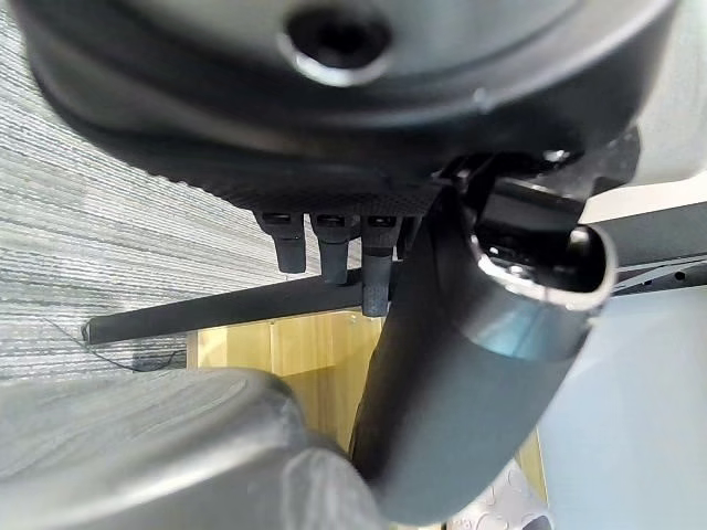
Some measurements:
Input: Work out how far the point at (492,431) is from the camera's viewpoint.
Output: In this image, the depth of the point at (492,431) is roughly 6.8 cm.
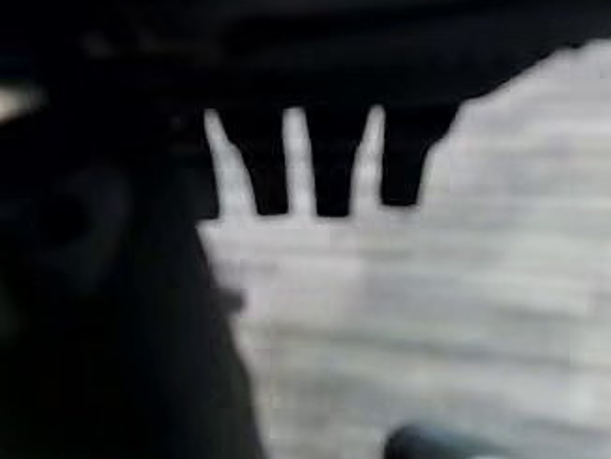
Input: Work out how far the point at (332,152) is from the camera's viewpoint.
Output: In this image, the depth of the point at (332,152) is roughly 12.5 cm.
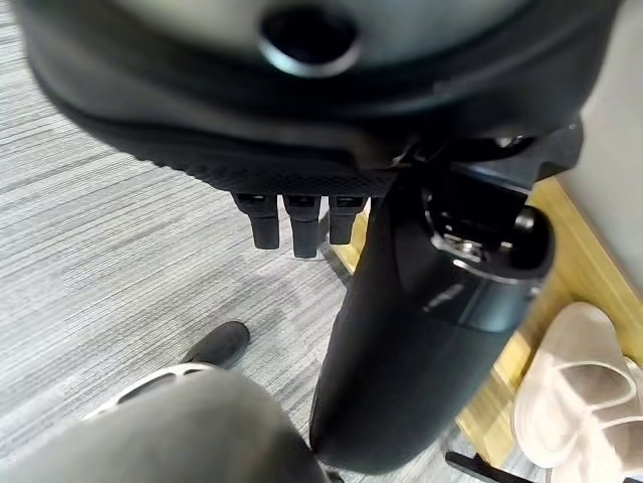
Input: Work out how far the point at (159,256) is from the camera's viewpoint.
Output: In this image, the depth of the point at (159,256) is roughly 53.0 cm.
